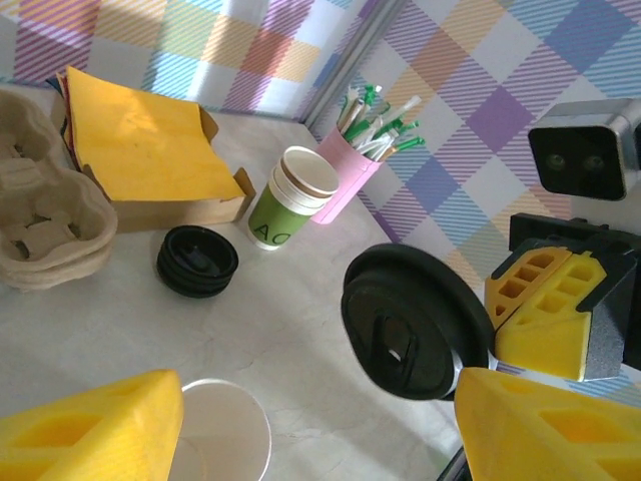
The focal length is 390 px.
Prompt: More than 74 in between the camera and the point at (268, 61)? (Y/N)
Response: N.

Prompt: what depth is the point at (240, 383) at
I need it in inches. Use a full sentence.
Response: The range from the camera to the point at (240, 383) is 17.1 in.

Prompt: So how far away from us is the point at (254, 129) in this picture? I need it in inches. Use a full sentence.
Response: The point at (254, 129) sits 31.7 in from the camera.

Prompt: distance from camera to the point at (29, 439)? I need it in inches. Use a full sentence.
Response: In this image, the depth of the point at (29, 439) is roughly 2.6 in.

